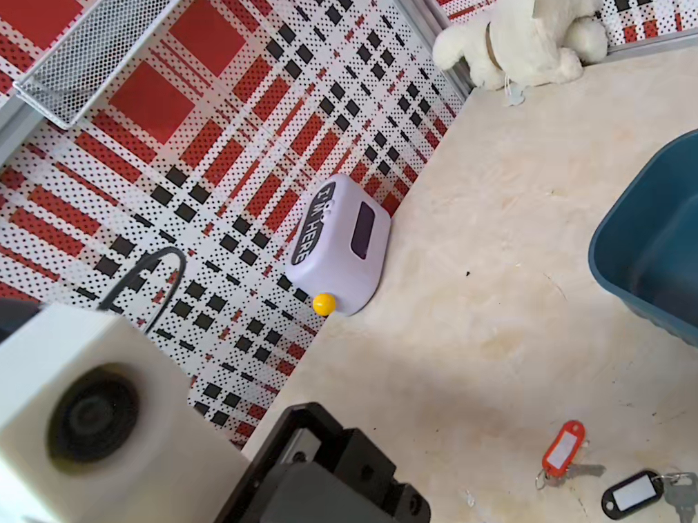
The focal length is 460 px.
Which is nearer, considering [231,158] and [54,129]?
[54,129]

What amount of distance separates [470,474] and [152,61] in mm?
619

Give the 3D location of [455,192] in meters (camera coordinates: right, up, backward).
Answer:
(0.167, 0.099, -0.704)

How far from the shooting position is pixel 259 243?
78.7 centimetres

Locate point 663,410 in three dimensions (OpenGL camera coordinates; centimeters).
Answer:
(24.4, -10.8, -30.8)

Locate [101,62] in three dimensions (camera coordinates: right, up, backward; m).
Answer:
(-0.270, 0.209, -0.641)

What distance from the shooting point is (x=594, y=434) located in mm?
341

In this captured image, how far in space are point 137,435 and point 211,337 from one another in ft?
2.216

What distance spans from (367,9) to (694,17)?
0.500 meters

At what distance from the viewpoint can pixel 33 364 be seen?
0.105 meters

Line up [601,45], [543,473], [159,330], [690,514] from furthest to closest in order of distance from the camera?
[159,330] > [601,45] > [543,473] > [690,514]

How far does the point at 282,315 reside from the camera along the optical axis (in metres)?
0.817

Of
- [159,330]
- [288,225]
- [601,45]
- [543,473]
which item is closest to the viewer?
[543,473]

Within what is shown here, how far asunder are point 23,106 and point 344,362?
44.7 centimetres

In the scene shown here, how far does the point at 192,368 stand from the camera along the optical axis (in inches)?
30.10

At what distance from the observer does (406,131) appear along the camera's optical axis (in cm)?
88.3

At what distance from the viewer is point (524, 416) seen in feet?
1.315

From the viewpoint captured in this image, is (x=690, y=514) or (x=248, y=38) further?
(x=248, y=38)

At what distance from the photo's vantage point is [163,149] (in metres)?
0.714

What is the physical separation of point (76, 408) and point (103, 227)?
2.100 ft

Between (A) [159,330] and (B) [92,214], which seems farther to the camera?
(A) [159,330]

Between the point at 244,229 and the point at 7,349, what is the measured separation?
26.49 inches

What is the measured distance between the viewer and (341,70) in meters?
0.814
